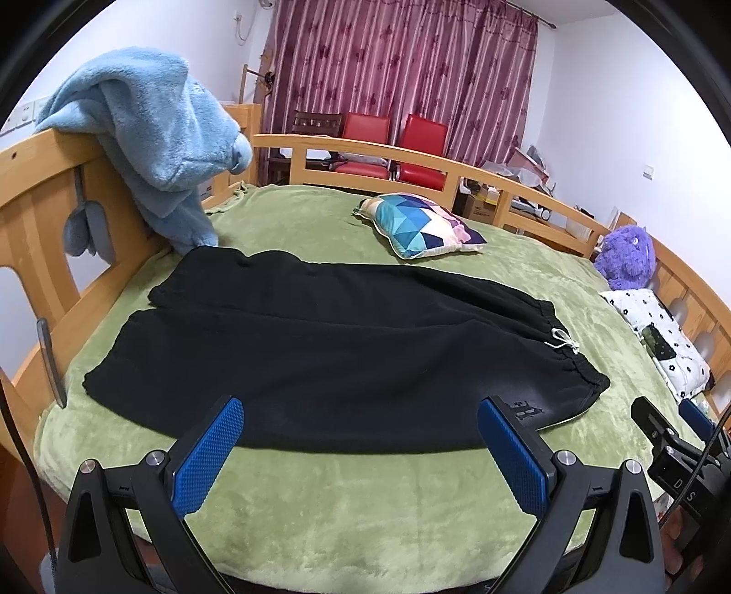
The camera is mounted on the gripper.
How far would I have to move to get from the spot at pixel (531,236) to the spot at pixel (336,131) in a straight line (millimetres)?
I get 1676 millimetres.
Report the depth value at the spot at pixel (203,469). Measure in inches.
Its depth is about 2.9 inches.
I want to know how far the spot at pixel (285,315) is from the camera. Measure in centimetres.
Looks like 48.3 centimetres.
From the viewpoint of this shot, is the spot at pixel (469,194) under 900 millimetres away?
No.
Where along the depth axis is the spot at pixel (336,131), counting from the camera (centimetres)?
Roughly 189.7 centimetres.
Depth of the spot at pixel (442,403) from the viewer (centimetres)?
The depth is 38.3 centimetres.
